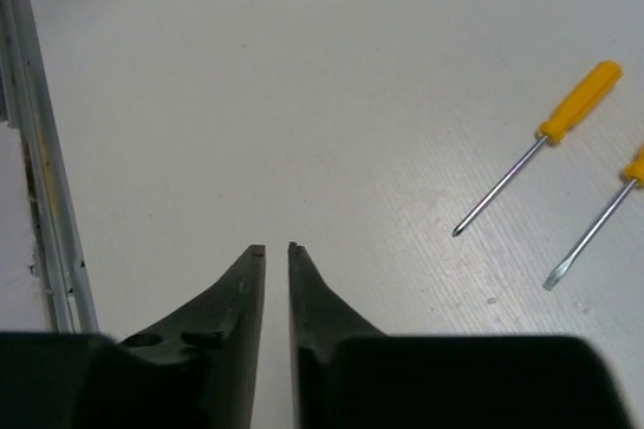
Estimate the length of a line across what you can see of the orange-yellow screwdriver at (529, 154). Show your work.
True span: about 16.3 cm
Edge pixels: (453, 236), (617, 63)
Span in pixels = sqrt((617 - 453)^2 + (236 - 63)^2) = 238 px
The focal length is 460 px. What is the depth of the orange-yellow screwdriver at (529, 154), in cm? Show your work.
Depth = focal length * true span / span in pixels = 460 * 16.3 / 238 = 31.5 cm
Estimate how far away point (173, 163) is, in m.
0.404
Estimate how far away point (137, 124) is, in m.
0.428
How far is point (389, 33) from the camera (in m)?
0.388
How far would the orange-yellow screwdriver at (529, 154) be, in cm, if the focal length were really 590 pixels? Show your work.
Depth = focal length * true span / span in pixels = 590 * 16.3 / 238 = 40.4 cm
